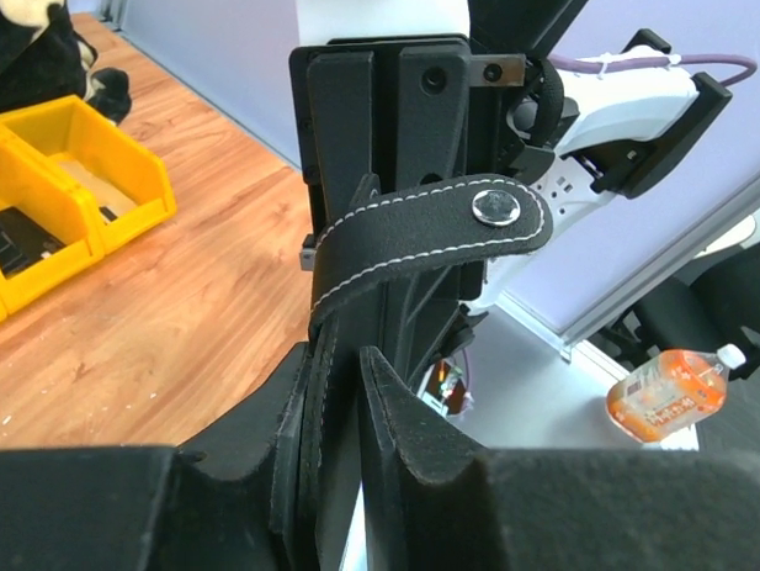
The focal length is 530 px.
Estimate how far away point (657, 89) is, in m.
0.395
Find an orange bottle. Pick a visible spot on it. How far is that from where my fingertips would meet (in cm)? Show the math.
Where the fingertips would meet: at (334, 347), depth ≈ 14.9 cm
Orange bottle: at (670, 392), depth ≈ 78.5 cm
Forward = object depth - fingertip depth = 78.5 - 14.9 = 63.6 cm
Right of the fingertips ≈ 49.7 cm
Down from the fingertips ≈ 14.8 cm
Straight-line distance = sqrt(forward^2 + right^2 + down^2) = sqrt(63.6^2 + 49.7^2 + 14.8^2) = 82.1 cm
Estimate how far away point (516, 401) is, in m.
0.784
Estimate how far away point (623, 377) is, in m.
0.874
